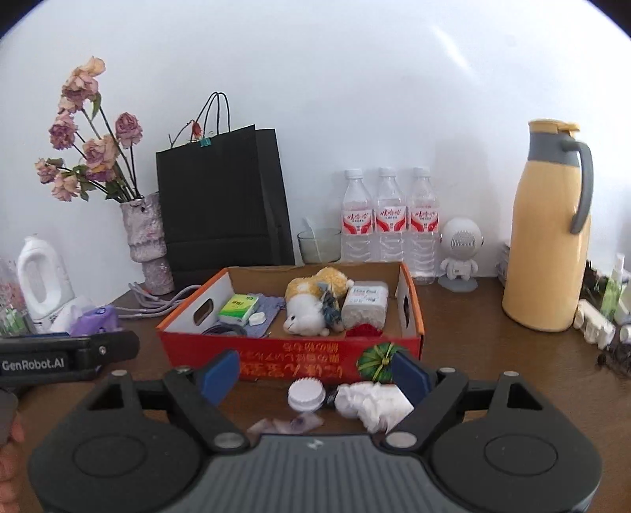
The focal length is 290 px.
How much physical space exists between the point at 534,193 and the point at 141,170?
2.738 ft

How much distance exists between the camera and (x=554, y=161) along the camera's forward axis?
273mm

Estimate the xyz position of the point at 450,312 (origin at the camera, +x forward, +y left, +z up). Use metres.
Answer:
(0.438, -0.216, -0.046)

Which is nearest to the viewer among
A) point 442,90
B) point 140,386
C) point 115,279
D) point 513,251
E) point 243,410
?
point 140,386

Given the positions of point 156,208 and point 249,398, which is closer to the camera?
point 249,398

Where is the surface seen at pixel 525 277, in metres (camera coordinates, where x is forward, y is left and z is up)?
(0.355, -0.309, 0.010)

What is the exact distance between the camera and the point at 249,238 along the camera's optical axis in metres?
0.514

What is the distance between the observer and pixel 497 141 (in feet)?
1.440

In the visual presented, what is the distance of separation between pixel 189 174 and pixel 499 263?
64.8cm

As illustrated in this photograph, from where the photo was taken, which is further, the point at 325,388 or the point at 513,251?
the point at 513,251

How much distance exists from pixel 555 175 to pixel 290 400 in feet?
1.447

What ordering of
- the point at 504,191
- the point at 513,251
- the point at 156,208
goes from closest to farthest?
the point at 513,251, the point at 504,191, the point at 156,208

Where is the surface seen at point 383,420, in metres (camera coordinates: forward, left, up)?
(0.240, -0.060, -0.123)

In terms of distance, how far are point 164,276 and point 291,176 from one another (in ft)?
1.207

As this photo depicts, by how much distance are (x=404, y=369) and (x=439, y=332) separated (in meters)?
0.308

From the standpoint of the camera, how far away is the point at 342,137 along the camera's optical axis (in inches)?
20.08

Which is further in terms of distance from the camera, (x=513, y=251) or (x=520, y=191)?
(x=513, y=251)

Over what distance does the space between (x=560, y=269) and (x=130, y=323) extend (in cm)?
75.4

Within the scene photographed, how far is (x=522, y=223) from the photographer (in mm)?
347

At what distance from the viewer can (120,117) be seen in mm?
404

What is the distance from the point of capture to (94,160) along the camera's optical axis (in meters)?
0.413

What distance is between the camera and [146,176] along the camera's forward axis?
0.626 m

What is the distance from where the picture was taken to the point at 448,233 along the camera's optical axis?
48.4 centimetres
